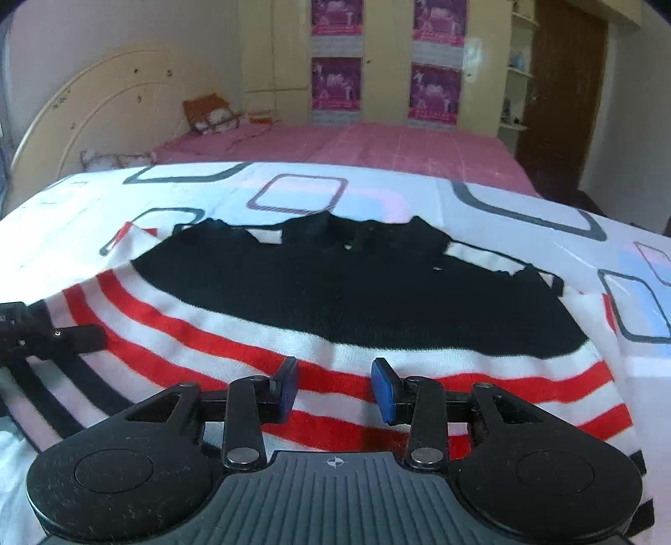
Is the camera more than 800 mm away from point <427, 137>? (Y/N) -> Y.
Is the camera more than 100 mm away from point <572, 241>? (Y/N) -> Y.
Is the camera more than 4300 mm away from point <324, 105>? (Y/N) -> N.
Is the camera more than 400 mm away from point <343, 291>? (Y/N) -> N.
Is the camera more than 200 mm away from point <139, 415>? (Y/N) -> N.
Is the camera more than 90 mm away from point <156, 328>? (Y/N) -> Y.
